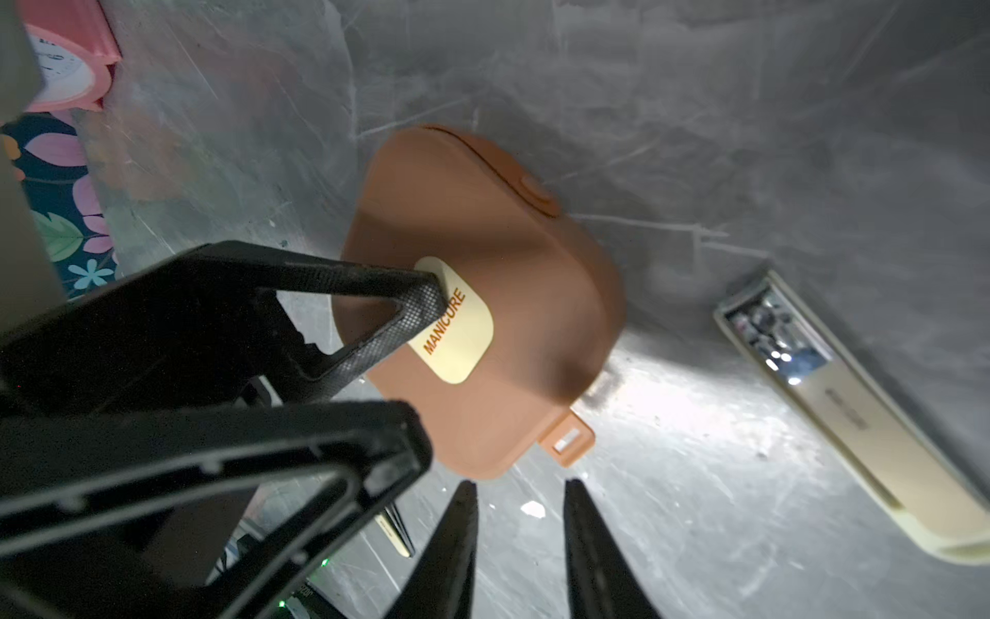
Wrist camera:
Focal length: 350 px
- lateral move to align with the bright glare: 59mm to the right.
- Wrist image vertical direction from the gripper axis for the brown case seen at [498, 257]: Up.
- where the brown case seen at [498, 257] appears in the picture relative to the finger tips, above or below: Above.
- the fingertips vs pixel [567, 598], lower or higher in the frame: Higher.
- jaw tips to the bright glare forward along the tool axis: 33mm.
